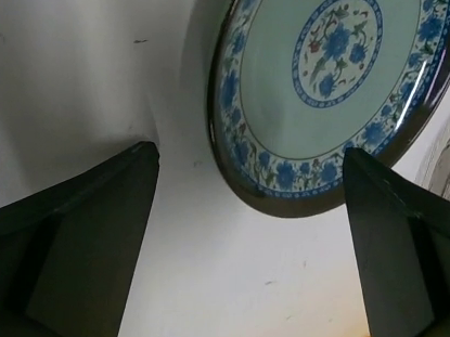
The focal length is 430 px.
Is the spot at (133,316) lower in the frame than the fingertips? yes
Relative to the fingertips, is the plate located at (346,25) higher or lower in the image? higher
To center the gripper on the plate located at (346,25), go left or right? right
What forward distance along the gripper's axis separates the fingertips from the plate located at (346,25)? 58 mm
